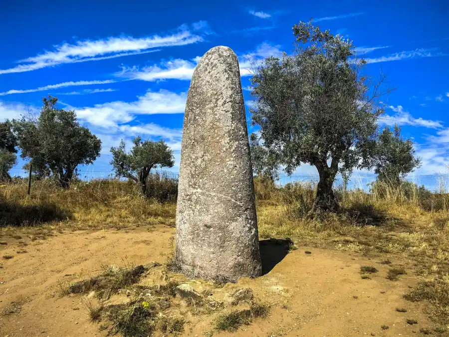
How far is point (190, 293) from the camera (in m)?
4.188
